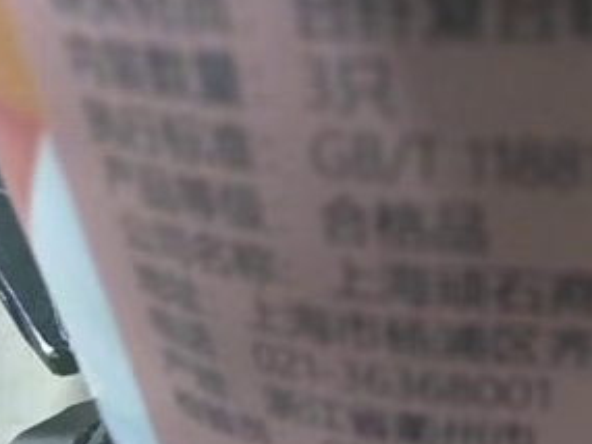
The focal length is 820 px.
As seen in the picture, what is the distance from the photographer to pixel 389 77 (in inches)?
1.49

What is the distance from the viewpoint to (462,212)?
3.9 centimetres

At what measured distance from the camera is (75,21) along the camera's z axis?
43mm

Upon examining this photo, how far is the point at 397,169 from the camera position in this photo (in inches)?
1.54

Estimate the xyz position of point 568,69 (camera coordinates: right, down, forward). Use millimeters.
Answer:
(12, -7, 36)

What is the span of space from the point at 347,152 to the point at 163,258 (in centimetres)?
1.3

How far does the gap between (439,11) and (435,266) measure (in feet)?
0.039

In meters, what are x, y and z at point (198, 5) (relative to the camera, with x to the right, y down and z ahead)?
(-0.004, -0.010, 0.040)

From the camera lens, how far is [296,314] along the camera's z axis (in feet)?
0.143

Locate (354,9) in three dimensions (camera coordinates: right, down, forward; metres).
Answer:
(0.003, -0.009, 0.037)

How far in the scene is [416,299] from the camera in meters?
0.041

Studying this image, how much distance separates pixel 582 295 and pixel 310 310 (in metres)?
0.014

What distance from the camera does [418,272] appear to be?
40 mm

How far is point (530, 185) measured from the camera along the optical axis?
3.7 centimetres

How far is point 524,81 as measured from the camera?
0.036m
